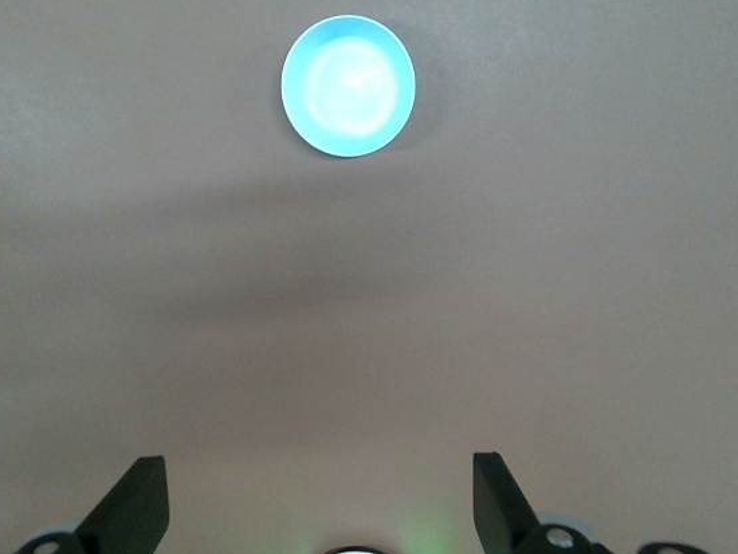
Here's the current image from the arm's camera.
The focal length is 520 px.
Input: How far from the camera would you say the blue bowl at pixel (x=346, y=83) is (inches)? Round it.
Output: 20in
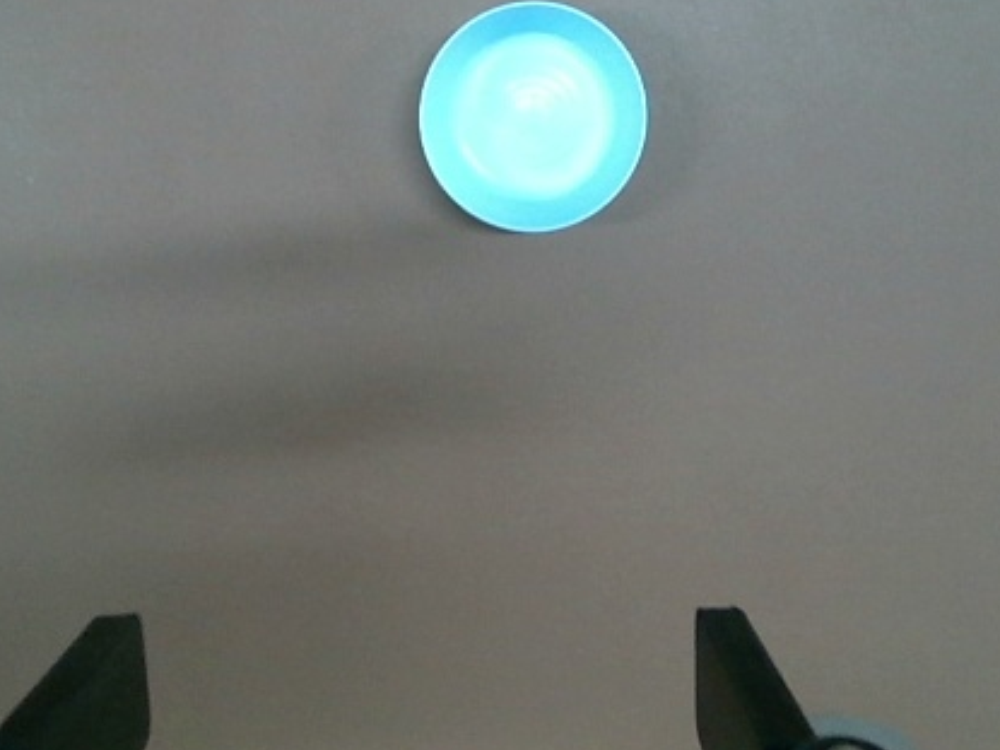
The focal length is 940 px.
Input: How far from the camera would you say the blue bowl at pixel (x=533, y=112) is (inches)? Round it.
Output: 21in
